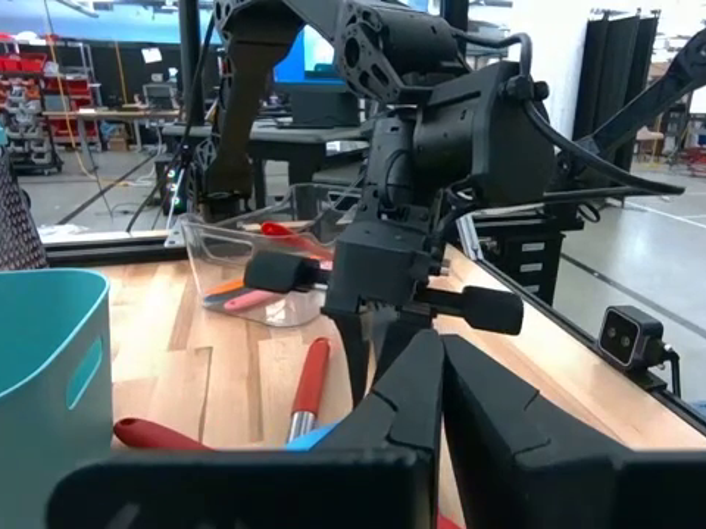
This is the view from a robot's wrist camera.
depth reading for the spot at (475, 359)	8.8 cm
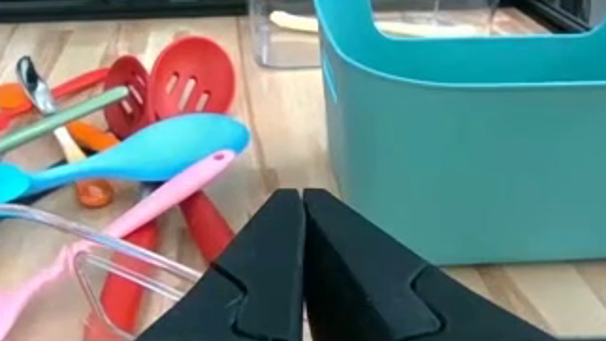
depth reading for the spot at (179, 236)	36.6 cm
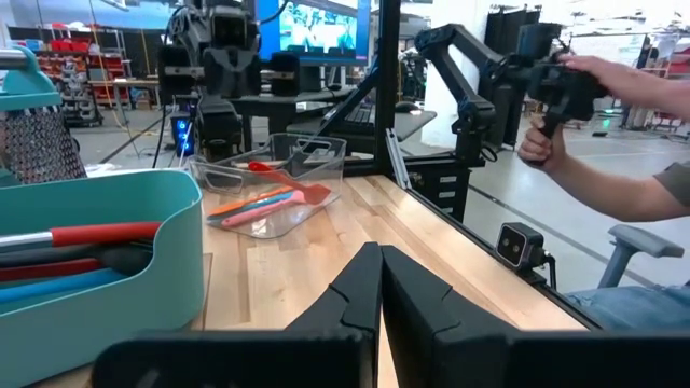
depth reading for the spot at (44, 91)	43.7 cm
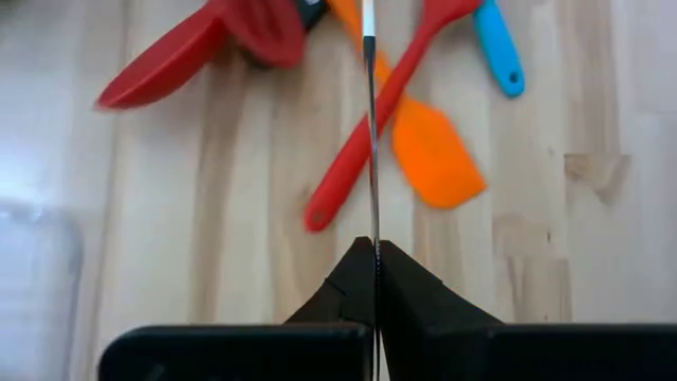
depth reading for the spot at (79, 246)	21.0 cm
